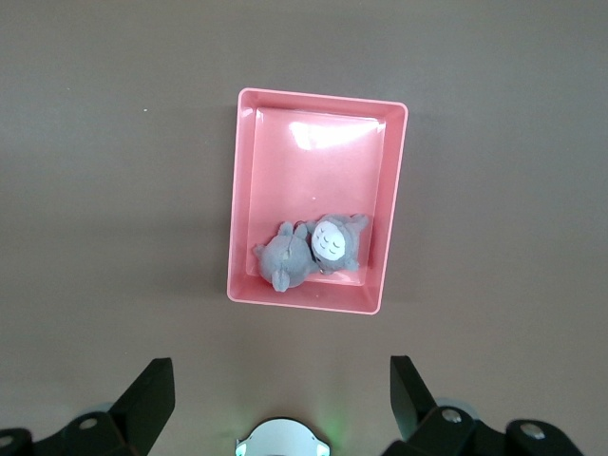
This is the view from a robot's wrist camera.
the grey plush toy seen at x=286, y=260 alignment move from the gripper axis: 1.7 centimetres left, 4.1 centimetres down.
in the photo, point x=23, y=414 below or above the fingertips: Below.
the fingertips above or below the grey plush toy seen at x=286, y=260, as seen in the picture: Below.
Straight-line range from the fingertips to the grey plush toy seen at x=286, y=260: 43.2 centimetres.
